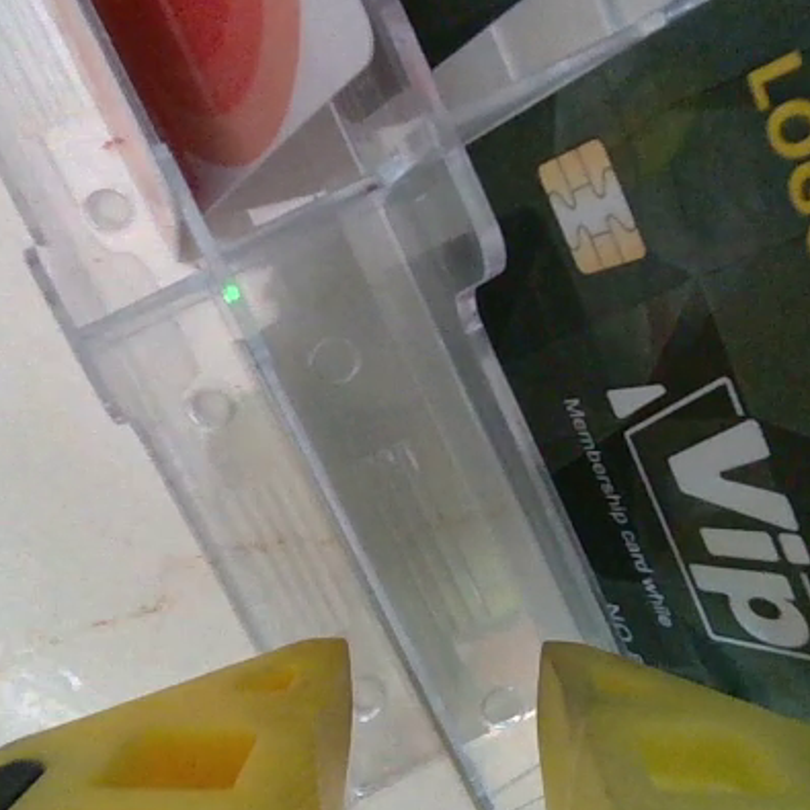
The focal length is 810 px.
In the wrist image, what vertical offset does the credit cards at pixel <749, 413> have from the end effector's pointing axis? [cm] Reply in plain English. Estimate: 4.0 centimeters up.
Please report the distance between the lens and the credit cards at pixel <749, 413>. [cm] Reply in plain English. It's 6.8 centimeters away.
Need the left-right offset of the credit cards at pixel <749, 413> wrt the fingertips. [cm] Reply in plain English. Should be 2.5 centimeters to the right.
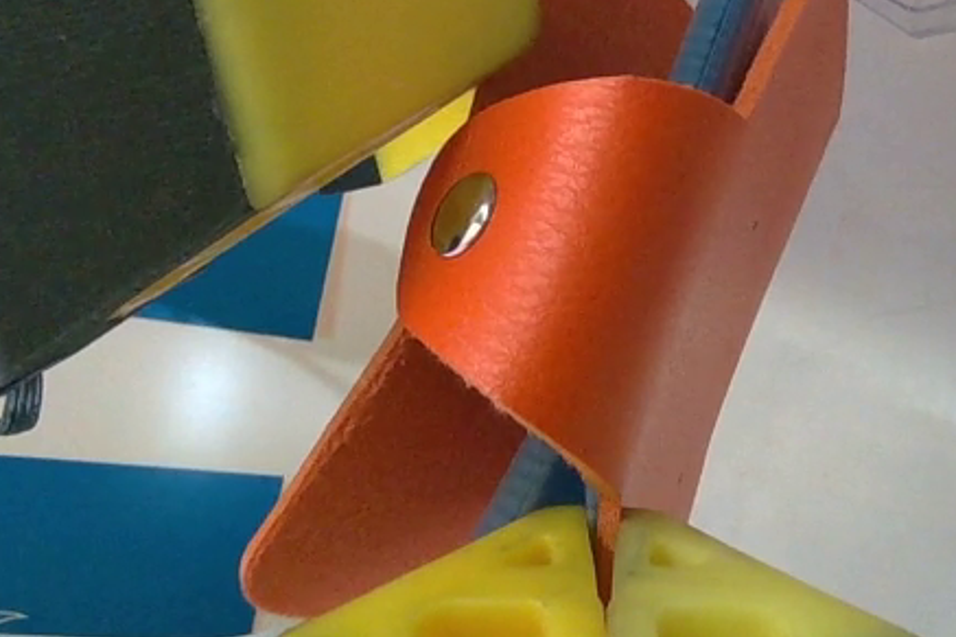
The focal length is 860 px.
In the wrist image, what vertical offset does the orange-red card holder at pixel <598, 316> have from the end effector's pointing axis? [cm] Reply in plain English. Estimate: 3.1 centimeters up.
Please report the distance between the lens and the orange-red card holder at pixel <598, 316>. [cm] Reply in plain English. It's 7.9 centimeters away.
